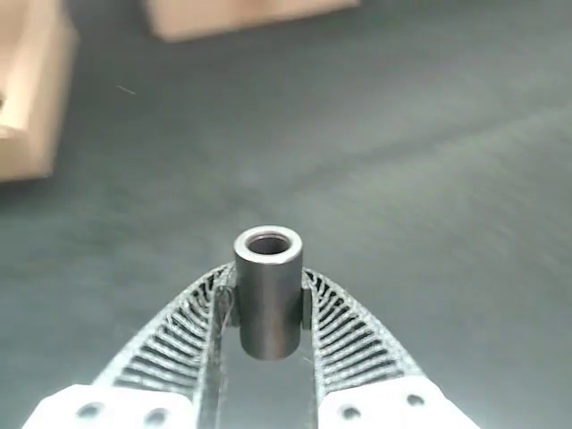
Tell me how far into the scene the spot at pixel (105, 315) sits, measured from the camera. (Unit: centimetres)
Roughly 21.1 cm.

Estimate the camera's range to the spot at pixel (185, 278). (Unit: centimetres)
Estimated at 22.3 cm.

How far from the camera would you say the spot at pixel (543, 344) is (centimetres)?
Around 20.0 cm.

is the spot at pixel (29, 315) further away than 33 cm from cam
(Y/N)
N

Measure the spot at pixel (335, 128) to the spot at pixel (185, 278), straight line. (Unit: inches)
Around 5.7 in.

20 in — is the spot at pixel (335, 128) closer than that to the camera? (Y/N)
Y

